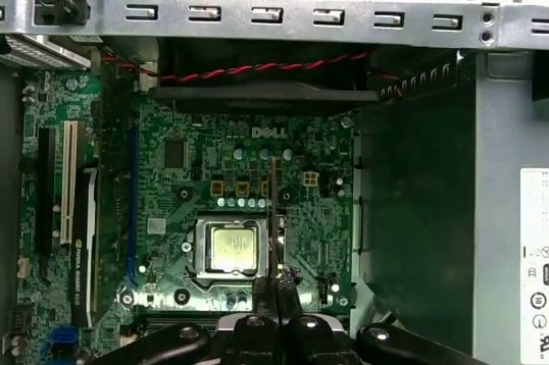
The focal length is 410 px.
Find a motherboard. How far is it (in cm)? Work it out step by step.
Position in the image: (158, 208)
Opposite edges: (20, 217), (351, 219)
Size in pixels = √((351 - 20)² + (219 - 217)²) = 331 px
Actual size ≈ 24.2 cm
Depth = focal length · actual size / size in pixels = 410 · 24.2 / 331 = 30.0 cm
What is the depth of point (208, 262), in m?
0.290
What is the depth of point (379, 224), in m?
0.268
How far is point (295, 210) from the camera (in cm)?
29.9
